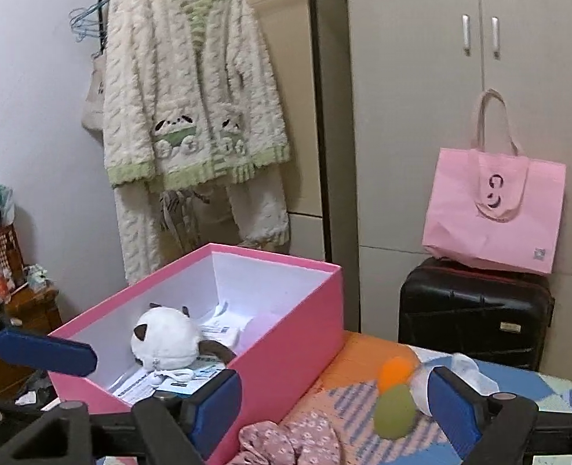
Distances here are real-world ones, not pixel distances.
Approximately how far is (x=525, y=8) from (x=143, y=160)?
3.287 ft

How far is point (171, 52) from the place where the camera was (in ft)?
3.46

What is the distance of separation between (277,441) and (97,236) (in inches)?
60.12

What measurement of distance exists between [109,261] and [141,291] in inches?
52.19

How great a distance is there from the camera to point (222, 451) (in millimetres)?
325

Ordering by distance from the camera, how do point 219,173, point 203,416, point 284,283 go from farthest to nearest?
point 219,173 → point 284,283 → point 203,416

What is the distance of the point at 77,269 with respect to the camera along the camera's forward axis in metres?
1.58

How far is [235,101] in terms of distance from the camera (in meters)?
1.26

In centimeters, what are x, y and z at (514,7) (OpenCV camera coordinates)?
(52.0, -55.7, 82.6)

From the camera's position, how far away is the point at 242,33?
1188mm

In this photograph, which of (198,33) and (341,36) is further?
(341,36)

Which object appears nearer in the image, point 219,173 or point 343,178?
point 219,173

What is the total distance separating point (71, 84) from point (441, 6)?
1299mm

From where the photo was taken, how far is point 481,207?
0.92 meters

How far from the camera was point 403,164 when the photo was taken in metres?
1.11

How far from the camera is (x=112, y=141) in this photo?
3.354ft

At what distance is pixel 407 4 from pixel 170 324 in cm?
95.4

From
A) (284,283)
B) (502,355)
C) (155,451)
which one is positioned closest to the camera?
(155,451)

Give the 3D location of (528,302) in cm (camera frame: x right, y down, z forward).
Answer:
(52.5, 14.3, 82.6)

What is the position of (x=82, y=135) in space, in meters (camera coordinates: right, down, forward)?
(-0.793, -0.390, 1.523)

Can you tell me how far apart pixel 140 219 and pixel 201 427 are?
1112mm

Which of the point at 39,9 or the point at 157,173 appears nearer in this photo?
the point at 157,173

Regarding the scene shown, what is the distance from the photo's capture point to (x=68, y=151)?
58.66 inches
